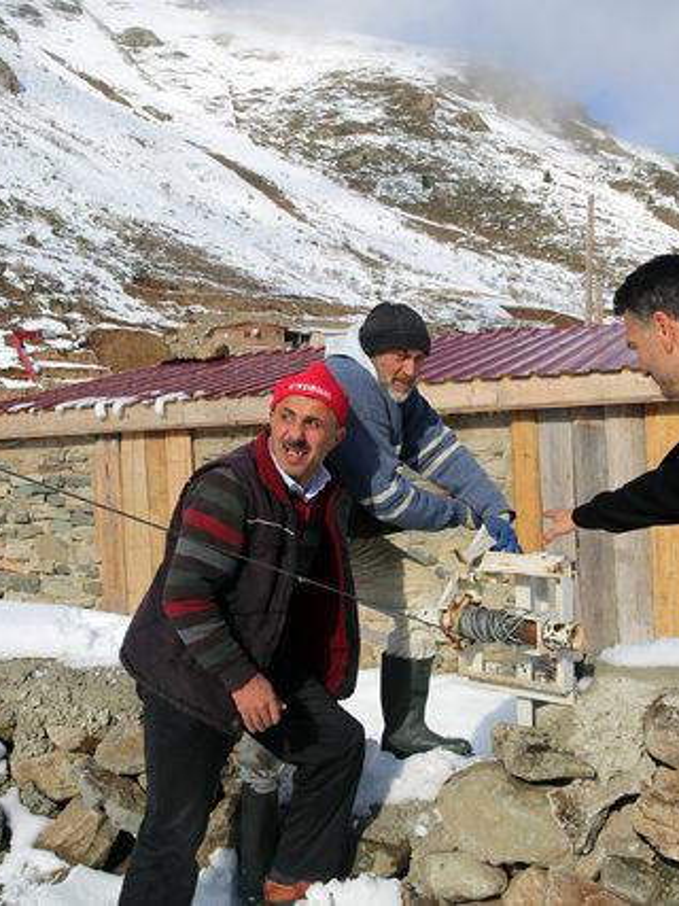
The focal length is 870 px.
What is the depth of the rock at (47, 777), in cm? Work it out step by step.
Edges: (11, 761), (83, 761)
Actual size ≈ 36.8 cm
Size in the image = 83 - 11 = 72 px
Distance from the camera = focal length × actual size / size in the image = 870 × 36.8 / 72 = 444.7 cm
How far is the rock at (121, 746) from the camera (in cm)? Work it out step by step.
Edges: (122, 722), (122, 775)
Actual size ≈ 25.6 cm
Size in the image = 775 - 722 = 53 px
Distance from the camera = focal length × actual size / size in the image = 870 × 25.6 / 53 = 420.2 cm
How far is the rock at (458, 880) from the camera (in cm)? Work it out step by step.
Edges: (412, 863), (503, 892)
Actual size ≈ 33.5 cm
Size in the image = √((503 - 412)² + (892 - 863)²) = 96 px
Distance from the camera = focal length × actual size / size in the image = 870 × 33.5 / 96 = 303.6 cm
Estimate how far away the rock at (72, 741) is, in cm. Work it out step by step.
Edges: (46, 734), (98, 741)
Actual size ≈ 27.8 cm
Size in the image = √((98 - 46)² + (741 - 734)²) = 52 px
Distance from the camera = focal length × actual size / size in the image = 870 × 27.8 / 52 = 465.1 cm
